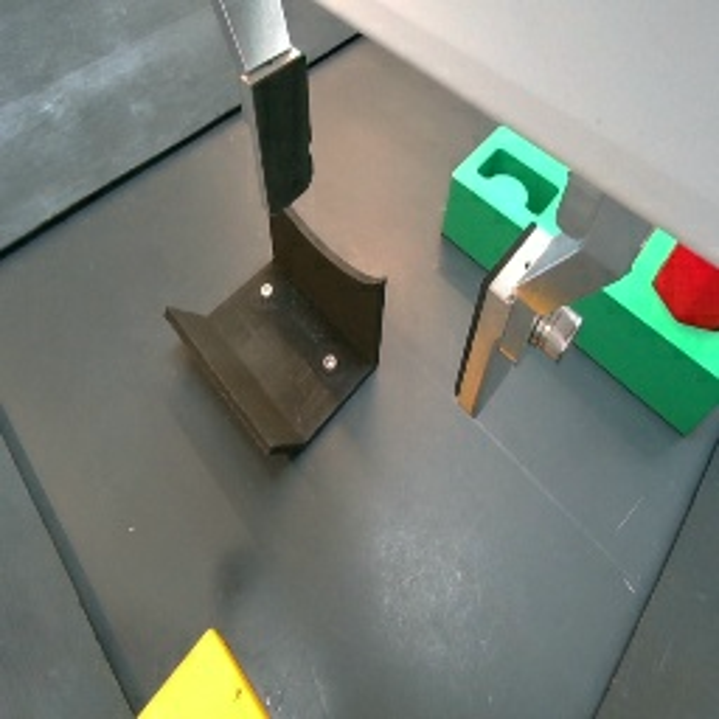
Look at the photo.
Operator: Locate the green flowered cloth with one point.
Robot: The camera can't see the green flowered cloth from here.
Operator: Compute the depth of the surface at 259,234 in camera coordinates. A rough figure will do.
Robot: Close to 16 in.
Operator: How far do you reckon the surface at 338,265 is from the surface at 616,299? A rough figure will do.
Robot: Somewhere around 8 in.
